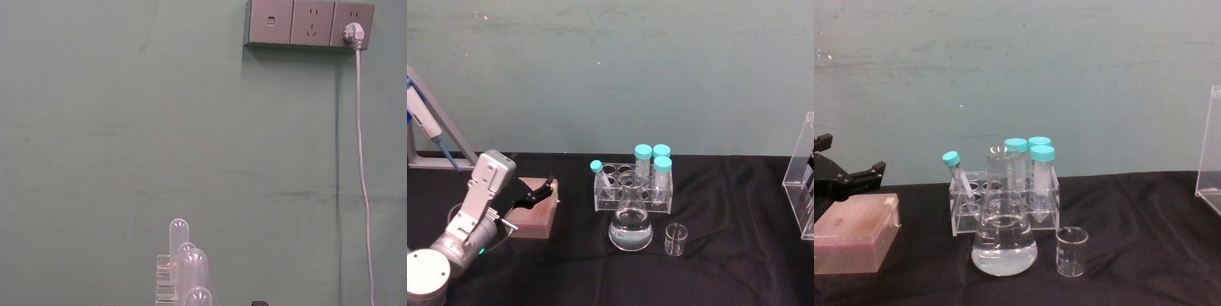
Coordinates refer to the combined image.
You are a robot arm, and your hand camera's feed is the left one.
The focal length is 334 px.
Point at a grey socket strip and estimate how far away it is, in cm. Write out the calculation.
Pixel: (310, 23)
Endpoints: (245, 20), (370, 29)
Size in the image = √((370 − 245)² + (29 − 20)²) = 125 px
Real size ≈ 25.8 cm
Distance = focal length × real size ÷ size in the image = 334 × 25.8 ÷ 125 = 68.9 cm
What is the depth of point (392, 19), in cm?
70.6
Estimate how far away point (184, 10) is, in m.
0.668
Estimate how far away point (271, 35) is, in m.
0.662
